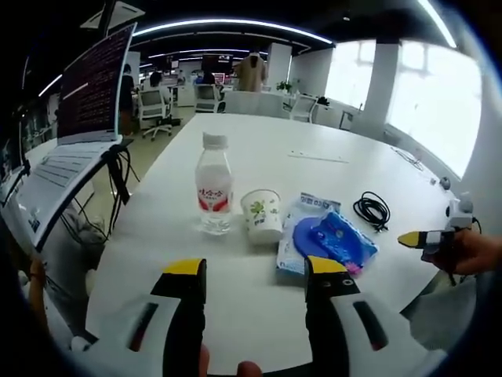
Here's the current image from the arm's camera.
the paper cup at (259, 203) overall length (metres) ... 0.091
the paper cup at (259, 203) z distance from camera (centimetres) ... 26.8
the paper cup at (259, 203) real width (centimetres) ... 5.5
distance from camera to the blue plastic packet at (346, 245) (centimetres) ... 25.9
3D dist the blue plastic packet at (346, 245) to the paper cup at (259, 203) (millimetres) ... 180
